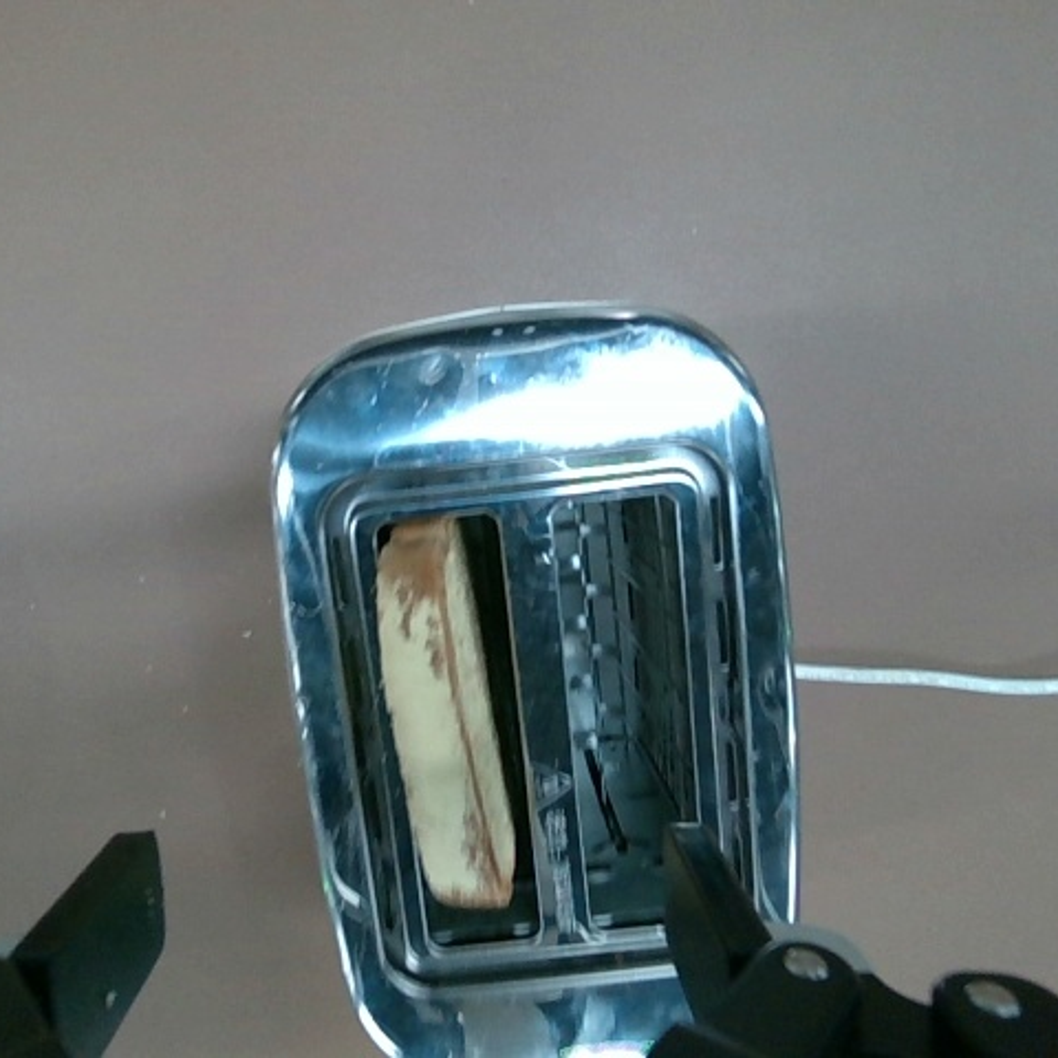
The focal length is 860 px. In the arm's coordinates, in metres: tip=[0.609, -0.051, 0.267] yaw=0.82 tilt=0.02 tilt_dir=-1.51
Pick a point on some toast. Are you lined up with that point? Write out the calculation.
Toast: pixel (448, 708)
Where the gripper would land: (428, 744)
Gap right in the picture ≈ 0.005 m
Gap up in the picture ≈ 0.010 m
Picture right, in the arm's axes = (cos(yaw), sin(yaw)) = (cos(0.82), sin(0.82)) = (0.682, 0.731)
Picture up, in the arm's axes = (-sin(yaw), cos(yaw)) = (-0.731, 0.682)
Move = gap right · picture right + gap up · picture up = 0.005 · (0.682, 0.731) + 0.010 · (-0.731, 0.682) = (-0.004, 0.010) m
Target = tip + move = (0.609, -0.051) + (-0.004, 0.010) = (0.605, -0.041) m
Distance to move = √((-0.004)² + 0.010²) = 0.011 m
Lined up (within 0.02 m)? 0.011 < 0.02, so yes
